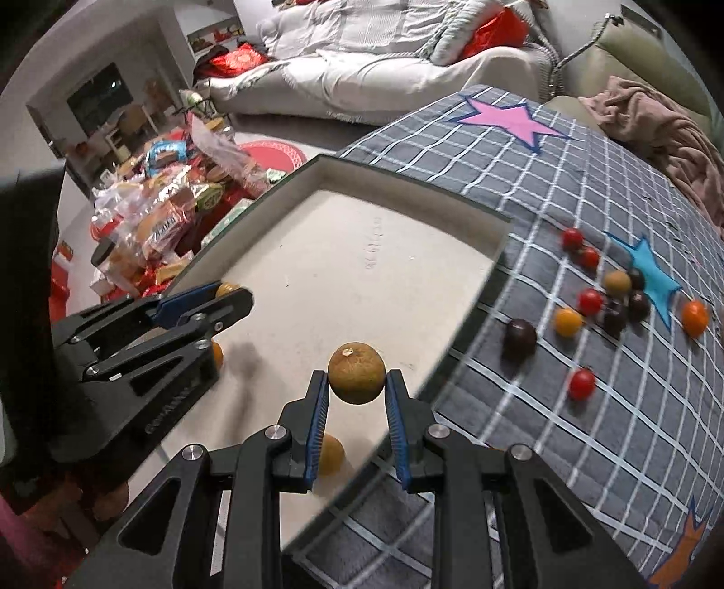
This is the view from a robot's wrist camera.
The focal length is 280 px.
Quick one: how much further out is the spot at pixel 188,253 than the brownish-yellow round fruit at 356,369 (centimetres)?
37.1 cm
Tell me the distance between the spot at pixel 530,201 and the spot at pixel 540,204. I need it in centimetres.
1.3 cm
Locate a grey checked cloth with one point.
566,190
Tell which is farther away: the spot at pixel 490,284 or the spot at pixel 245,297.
the spot at pixel 490,284
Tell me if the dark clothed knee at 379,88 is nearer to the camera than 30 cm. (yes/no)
This photo doesn't show any dark clothed knee.
